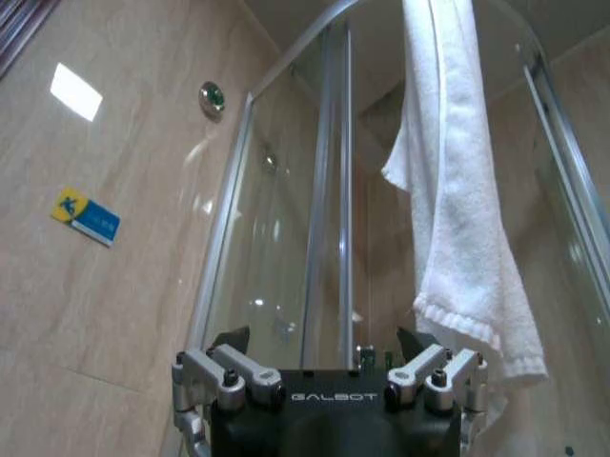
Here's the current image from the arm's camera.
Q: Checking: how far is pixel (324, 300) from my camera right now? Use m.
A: Roughly 0.561 m
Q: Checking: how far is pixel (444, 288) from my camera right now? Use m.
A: Roughly 0.355 m
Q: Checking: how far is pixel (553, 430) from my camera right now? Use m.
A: Roughly 0.929 m
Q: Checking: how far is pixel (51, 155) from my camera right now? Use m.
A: Roughly 0.665 m
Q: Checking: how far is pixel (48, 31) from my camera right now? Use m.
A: Roughly 0.721 m
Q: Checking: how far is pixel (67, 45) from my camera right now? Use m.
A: Roughly 0.743 m
